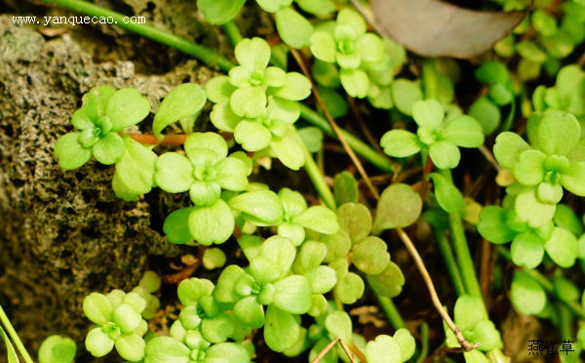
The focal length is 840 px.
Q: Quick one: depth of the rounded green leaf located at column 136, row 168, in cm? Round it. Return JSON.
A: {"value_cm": 14}
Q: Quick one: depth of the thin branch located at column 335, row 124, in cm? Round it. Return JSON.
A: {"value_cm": 17}
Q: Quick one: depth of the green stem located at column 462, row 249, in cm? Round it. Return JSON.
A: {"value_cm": 16}
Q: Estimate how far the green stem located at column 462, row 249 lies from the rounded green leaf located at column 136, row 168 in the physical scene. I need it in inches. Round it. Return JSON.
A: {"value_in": 3}
